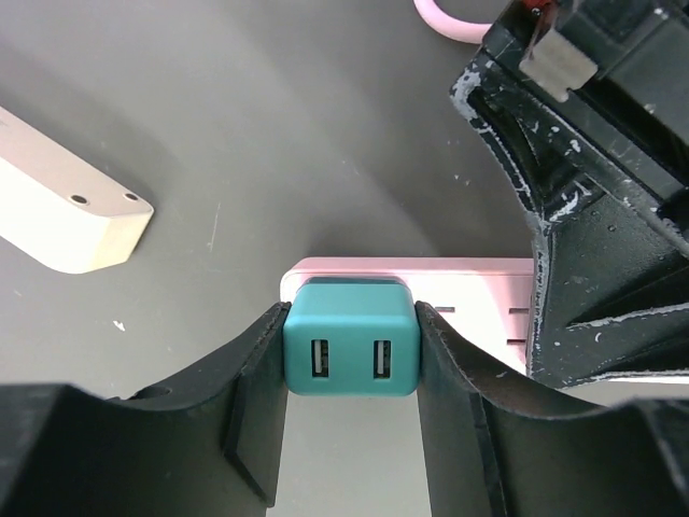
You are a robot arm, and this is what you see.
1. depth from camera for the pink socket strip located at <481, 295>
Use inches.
6.4
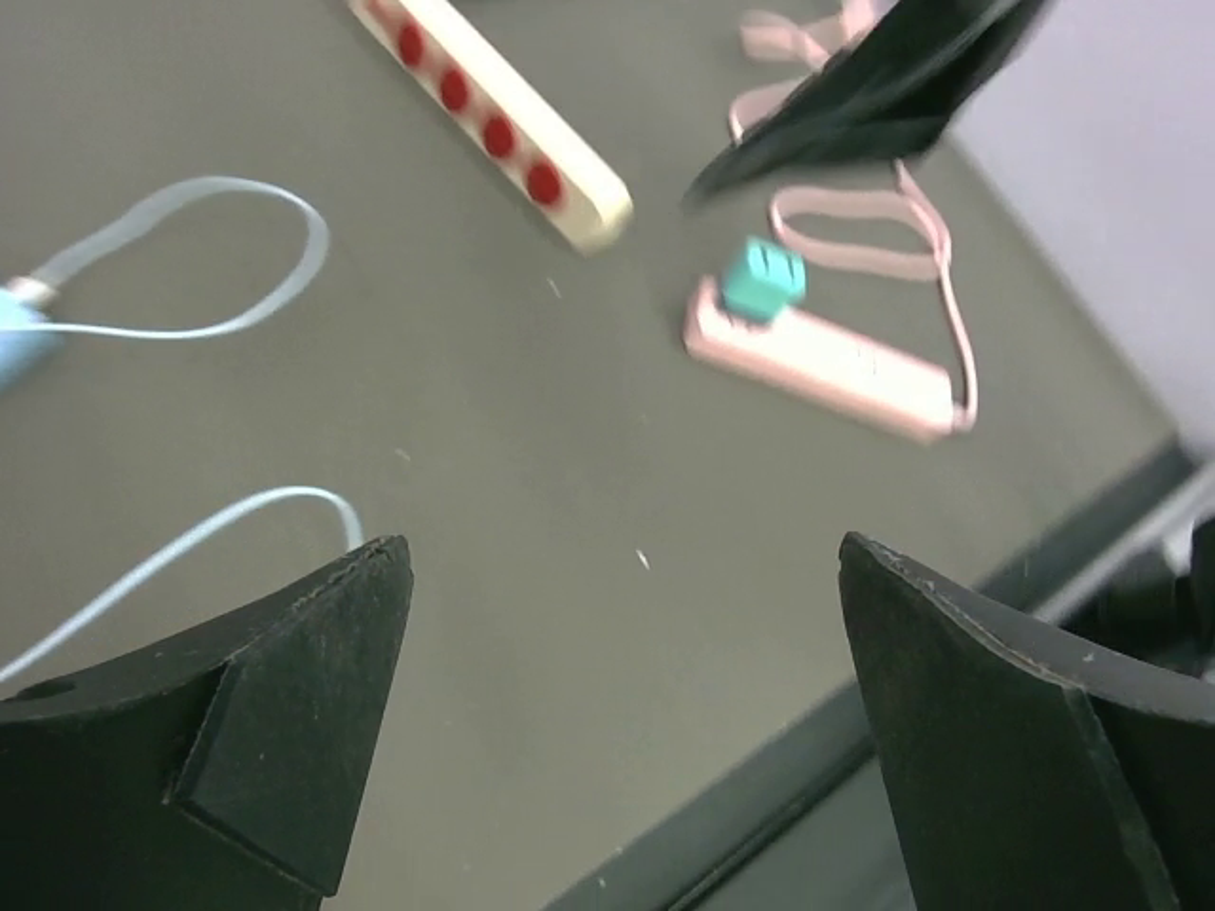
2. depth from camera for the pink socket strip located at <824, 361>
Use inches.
19.7
